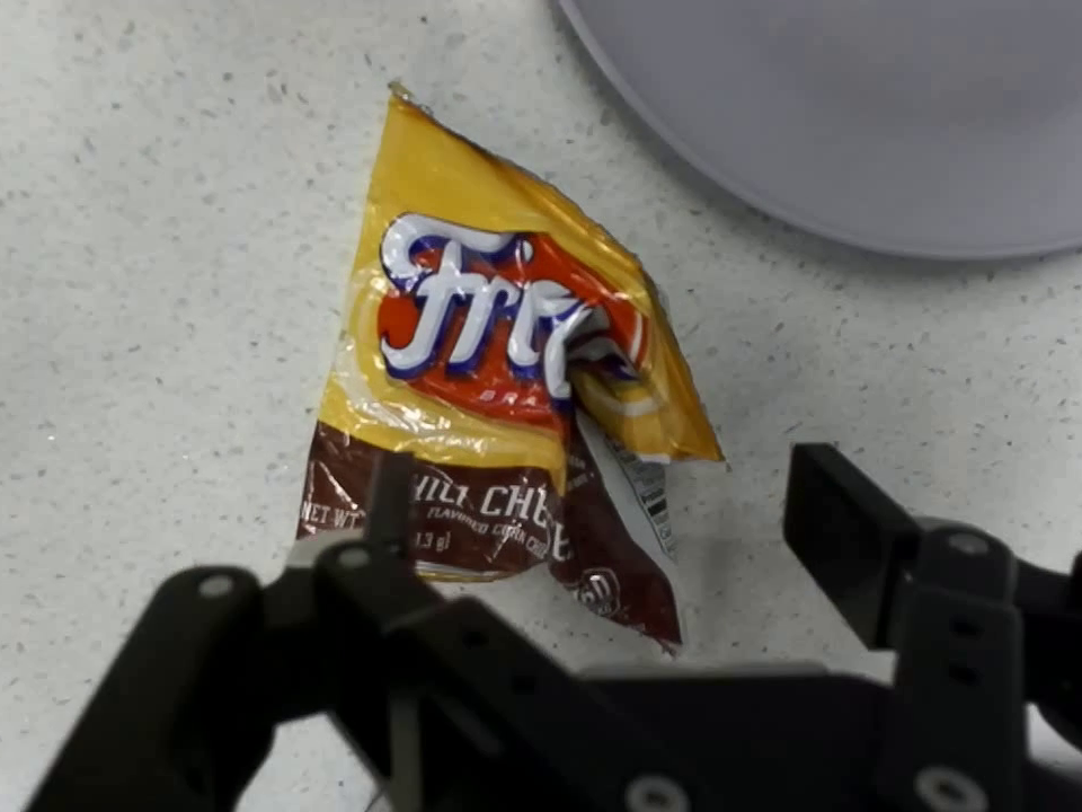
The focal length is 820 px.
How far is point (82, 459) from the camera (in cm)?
23.5
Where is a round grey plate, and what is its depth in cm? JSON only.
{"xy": [937, 128], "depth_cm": 21.5}
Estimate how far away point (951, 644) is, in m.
0.09
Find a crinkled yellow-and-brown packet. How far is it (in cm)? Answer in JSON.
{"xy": [506, 336], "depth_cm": 20.1}
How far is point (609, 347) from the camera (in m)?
0.19
